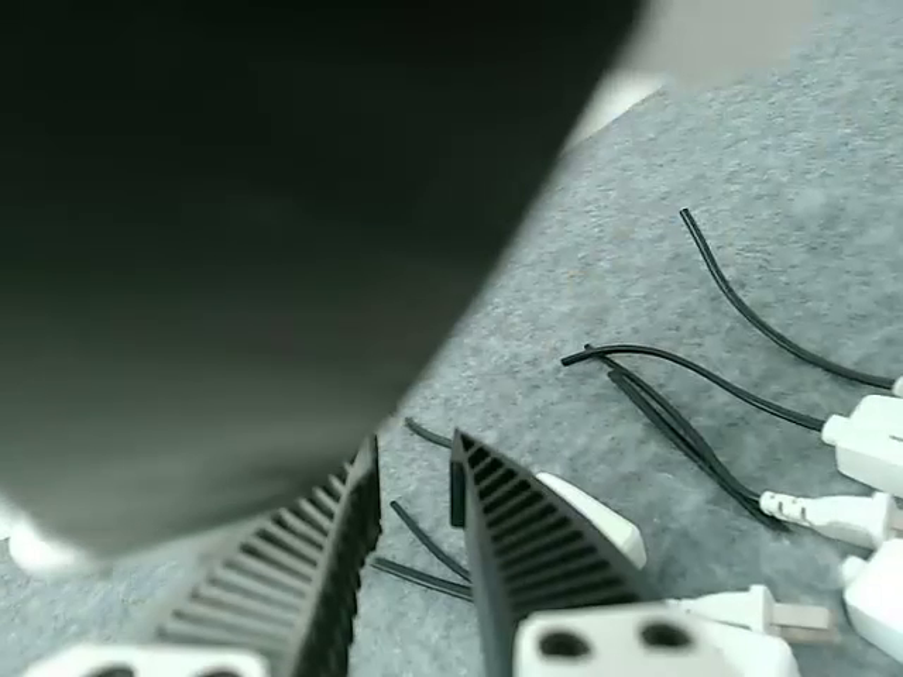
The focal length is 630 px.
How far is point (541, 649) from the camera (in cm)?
7.2
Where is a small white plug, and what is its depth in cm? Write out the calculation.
Position in the image: (751, 610)
Edges: (751, 629), (763, 586)
Span in pixels = sqrt((763 - 751)^2 + (629 - 586)^2) = 45 px
Physical span: about 1.4 cm
Depth = focal length * physical span / span in pixels = 630 * 1.4 / 45 = 19.6 cm
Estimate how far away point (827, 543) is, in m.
0.211
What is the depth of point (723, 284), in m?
0.298
